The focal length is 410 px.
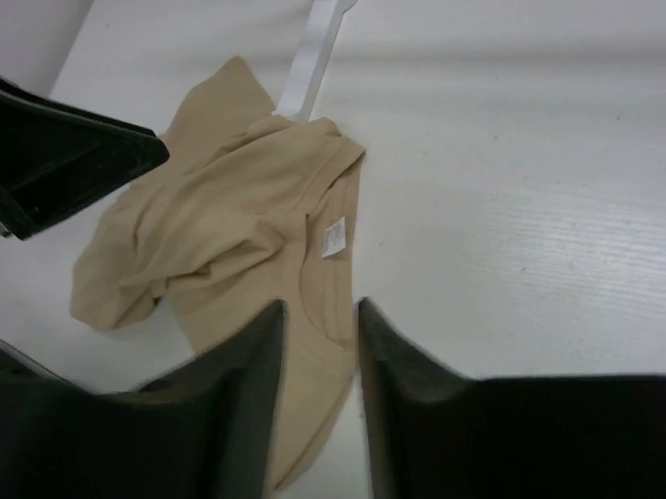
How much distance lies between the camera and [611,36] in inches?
12.83

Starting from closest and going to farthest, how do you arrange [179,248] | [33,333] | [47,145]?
[47,145] → [179,248] → [33,333]

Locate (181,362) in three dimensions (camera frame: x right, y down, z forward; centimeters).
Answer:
(-15.7, 11.2, 41.9)

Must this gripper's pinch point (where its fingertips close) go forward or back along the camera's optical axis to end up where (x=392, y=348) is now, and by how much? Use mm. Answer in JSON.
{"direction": "back", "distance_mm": 54}

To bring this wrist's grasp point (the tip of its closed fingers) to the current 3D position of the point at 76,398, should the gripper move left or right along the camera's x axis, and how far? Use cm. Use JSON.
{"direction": "left", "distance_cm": 1.6}

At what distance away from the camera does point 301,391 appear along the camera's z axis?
335 millimetres

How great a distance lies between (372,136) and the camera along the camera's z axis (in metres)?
0.395

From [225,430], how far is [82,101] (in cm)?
73.6

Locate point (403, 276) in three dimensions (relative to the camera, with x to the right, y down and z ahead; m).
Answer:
(0.057, 0.020, 0.346)

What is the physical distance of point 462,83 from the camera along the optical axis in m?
0.370

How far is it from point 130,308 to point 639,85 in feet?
1.613

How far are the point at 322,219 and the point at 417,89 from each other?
153mm

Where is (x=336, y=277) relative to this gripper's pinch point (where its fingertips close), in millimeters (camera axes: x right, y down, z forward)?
(7, 2, 216)

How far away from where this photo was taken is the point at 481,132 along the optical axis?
1.150ft

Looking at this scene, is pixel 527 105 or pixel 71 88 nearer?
pixel 527 105

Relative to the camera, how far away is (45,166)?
0.676ft

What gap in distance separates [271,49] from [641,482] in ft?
1.754

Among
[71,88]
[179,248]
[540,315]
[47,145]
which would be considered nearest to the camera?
[47,145]

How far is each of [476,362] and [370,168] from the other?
7.61 inches

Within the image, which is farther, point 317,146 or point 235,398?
point 317,146

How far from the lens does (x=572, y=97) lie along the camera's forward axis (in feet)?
1.071

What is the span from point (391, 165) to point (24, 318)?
52.9 centimetres

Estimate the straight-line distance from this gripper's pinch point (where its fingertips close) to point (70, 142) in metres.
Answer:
0.163

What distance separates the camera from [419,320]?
330 millimetres

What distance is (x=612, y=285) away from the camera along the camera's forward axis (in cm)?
28.2

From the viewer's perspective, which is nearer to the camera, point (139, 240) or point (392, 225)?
point (392, 225)

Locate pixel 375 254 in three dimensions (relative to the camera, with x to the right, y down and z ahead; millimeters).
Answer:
(35, 1, 362)
